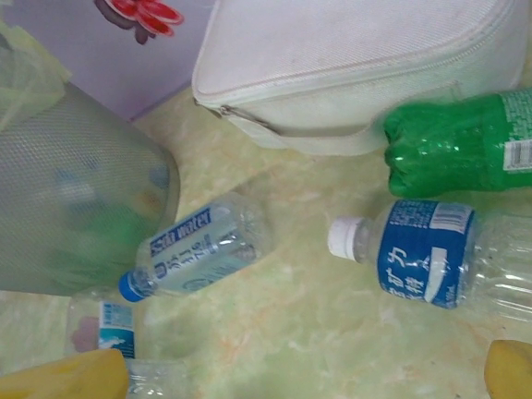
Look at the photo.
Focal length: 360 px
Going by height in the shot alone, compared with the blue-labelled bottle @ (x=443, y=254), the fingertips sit lower.
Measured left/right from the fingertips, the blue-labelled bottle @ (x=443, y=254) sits 77 mm right.
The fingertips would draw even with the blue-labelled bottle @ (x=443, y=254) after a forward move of 100 mm.
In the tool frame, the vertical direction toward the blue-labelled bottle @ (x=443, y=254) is down.
